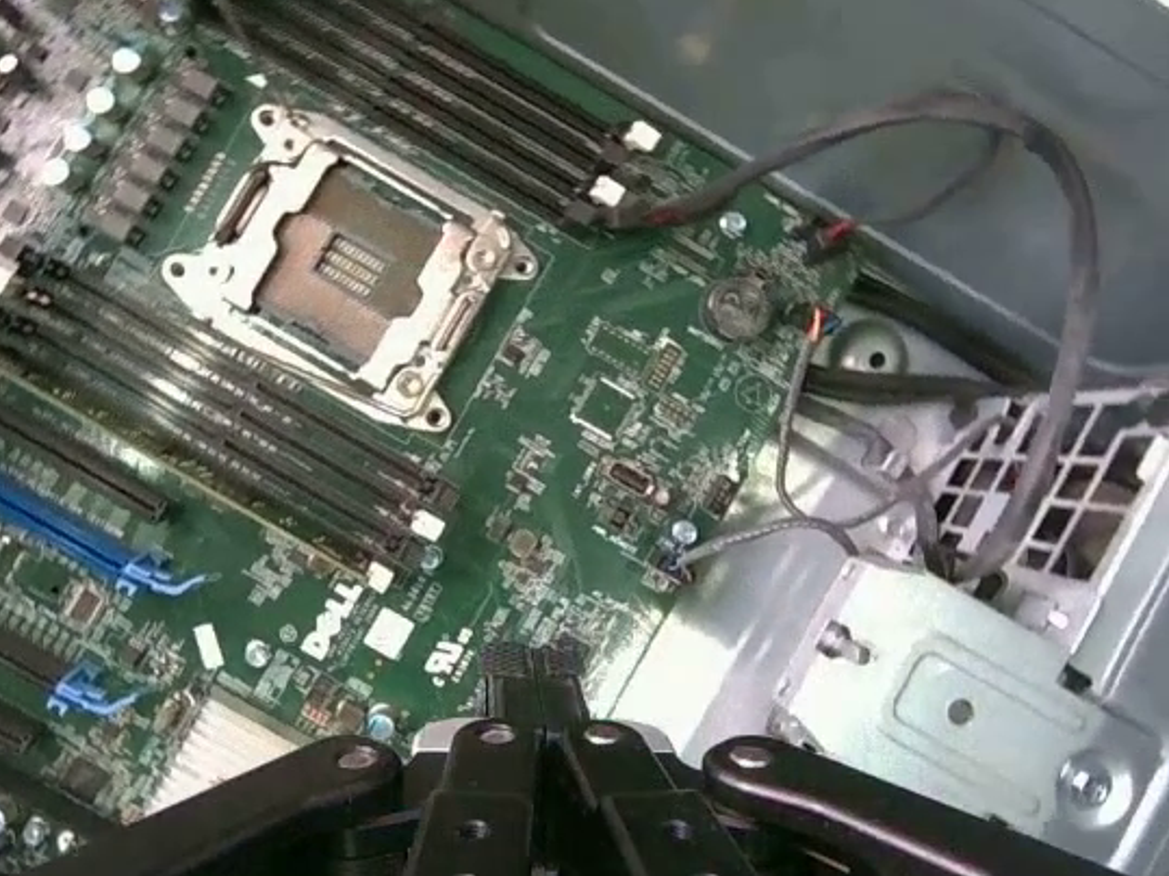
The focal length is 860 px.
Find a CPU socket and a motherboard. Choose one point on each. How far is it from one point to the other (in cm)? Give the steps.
CPU socket: pixel (348, 265), depth ≈ 27.1 cm
Motherboard: pixel (246, 389), depth ≈ 26.8 cm
Offset across the image ≈ 5.0 cm
Depth offset = 27.1 − 26.8 = 0.3 cm
Distance = √(offset across the image² + depth offset²) = √(5.0² + 0.3²) = 5.0 cm
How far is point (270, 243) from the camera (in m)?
0.27
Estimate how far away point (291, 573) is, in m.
0.27
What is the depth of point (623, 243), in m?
0.28
